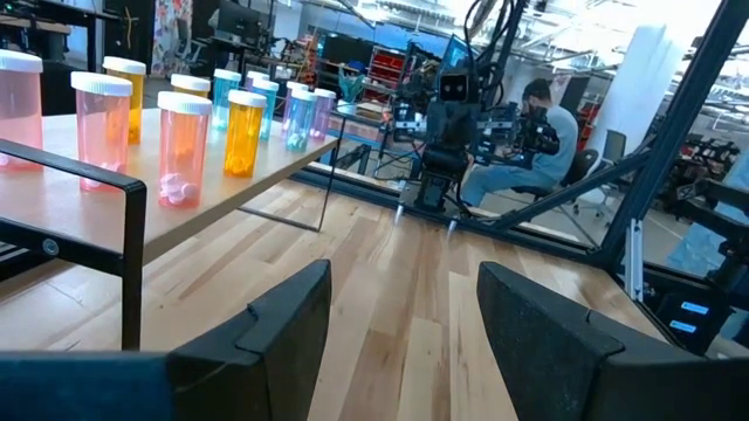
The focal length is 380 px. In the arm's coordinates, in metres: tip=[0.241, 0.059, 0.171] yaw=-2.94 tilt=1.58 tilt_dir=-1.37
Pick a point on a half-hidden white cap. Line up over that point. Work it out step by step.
Half-hidden white cap: pixel (180, 103)
Spot straight below the gripper: below the image
Gap right in the image ≈ -0.119 m
Gap up in the image ≈ 0.106 m
Image right, in the arm's axes = (cos(yaw), sin(yaw)) = (cos(-2.94), sin(-2.94)) = (-0.980, -0.200)
Image up, in the arm's axes = (-sin(yaw), cos(yaw)) = (0.200, -0.980)
Move = gap right · image right + gap up · image up = -0.119 · (-0.980, -0.200) + 0.106 · (0.200, -0.980) = (0.138, -0.080) m
Goal = tip + move = (0.241, 0.059) + (0.138, -0.080) = (0.379, -0.021) m
Distance to move = √(0.138² + (-0.080)²) = 0.160 m
Lined up already (within 0.02 m)? 0.160 ≥ 0.02, so no
